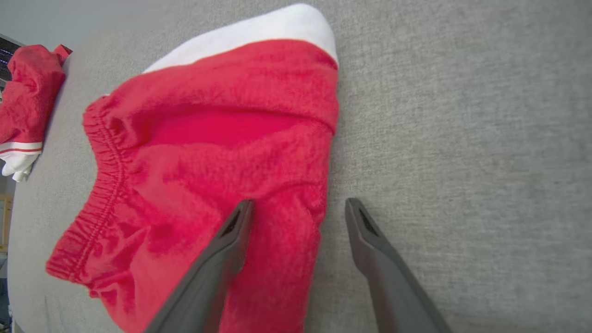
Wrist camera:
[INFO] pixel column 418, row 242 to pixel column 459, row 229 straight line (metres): 0.016
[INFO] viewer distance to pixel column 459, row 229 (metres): 0.089
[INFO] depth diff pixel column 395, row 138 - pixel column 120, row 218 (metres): -0.029
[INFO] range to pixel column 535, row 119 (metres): 0.086
